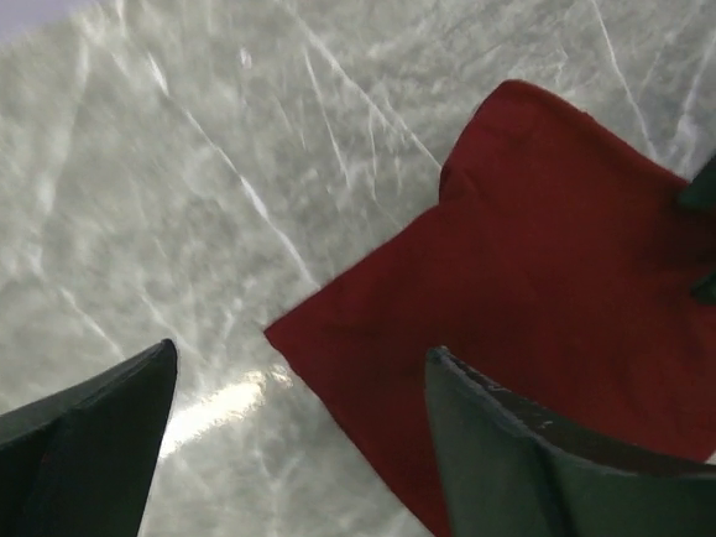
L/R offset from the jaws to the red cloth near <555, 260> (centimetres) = right 14
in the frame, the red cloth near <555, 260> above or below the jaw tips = above
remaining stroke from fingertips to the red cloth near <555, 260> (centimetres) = 12
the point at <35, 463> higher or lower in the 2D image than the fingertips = lower
